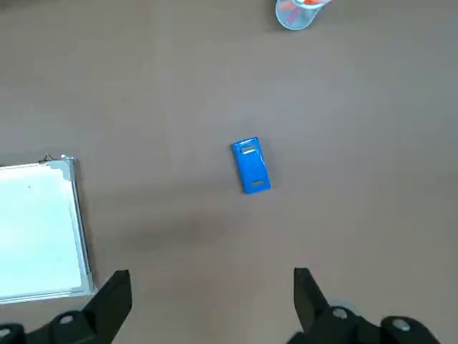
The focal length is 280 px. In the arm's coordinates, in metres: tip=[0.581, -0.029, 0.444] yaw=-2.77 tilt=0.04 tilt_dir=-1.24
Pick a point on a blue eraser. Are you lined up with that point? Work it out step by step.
Blue eraser: pixel (247, 150)
Where the gripper would land: (226, 183)
Offset right in the picture: about 0.043 m
Offset up in the picture: about 0.068 m
Picture right, in the arm's axes = (cos(yaw), sin(yaw)) = (cos(-2.77), sin(-2.77)) = (-0.932, -0.363)
Picture up, in the arm's axes = (-sin(yaw), cos(yaw)) = (0.363, -0.932)
Move = offset right * picture right + offset up * picture up = 0.043 * (-0.932, -0.363) + 0.068 * (0.363, -0.932) = (-0.015, -0.079) m
New position = tip + move = (0.581, -0.029) + (-0.015, -0.079) = (0.566, -0.108) m
Distance to move = sqrt((-0.015)^2 + (-0.079)^2) = 0.080 m
Lined up (within 0.02 m)? 0.080 >= 0.02, so no
